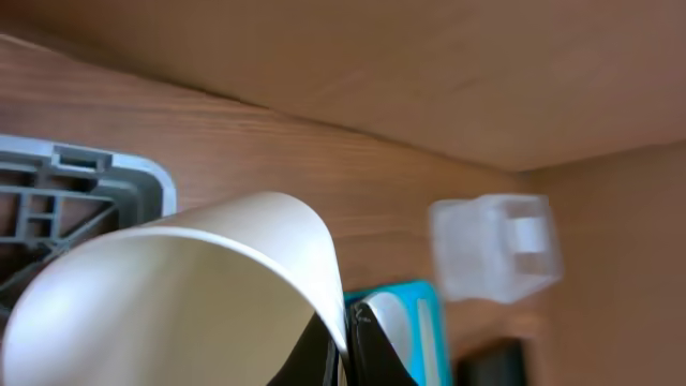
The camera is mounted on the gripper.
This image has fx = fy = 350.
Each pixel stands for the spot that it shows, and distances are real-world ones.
Euclidean distance the spot at (x=364, y=180) to the spot at (x=278, y=82): 22 centimetres
distance camera to the spot at (x=615, y=307): 87 centimetres
distance camera to the spot at (x=364, y=180): 54 centimetres
distance the spot at (x=577, y=328) to the spot at (x=463, y=217): 61 centimetres
the spot at (x=416, y=142) depth: 63 centimetres
